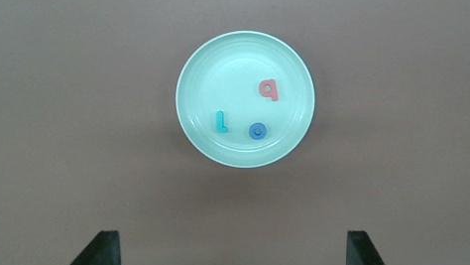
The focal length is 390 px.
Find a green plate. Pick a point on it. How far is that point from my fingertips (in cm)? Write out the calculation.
Where the fingertips would meet: at (234, 239), depth ≈ 16.4 cm
Green plate: at (246, 93), depth ≈ 56.9 cm
Ahead = object depth - fingertip depth = 56.9 - 16.4 = 40.5 cm
Right of the fingertips ≈ -0.8 cm
Down from the fingertips ≈ -6.2 cm
Distance = √(ahead² + right² + down²) = √(40.5² + (-0.8)² + (-6.2)²) = 41.0 cm
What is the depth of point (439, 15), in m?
0.563
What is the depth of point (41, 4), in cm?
54.7
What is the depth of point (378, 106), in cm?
58.0
